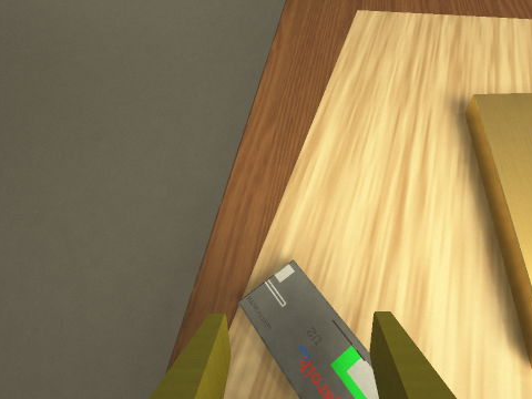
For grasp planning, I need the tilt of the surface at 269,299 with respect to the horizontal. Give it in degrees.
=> 0 deg
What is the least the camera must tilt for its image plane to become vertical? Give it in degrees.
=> 56 deg
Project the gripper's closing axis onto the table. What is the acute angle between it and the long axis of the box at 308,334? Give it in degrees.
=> 53 deg
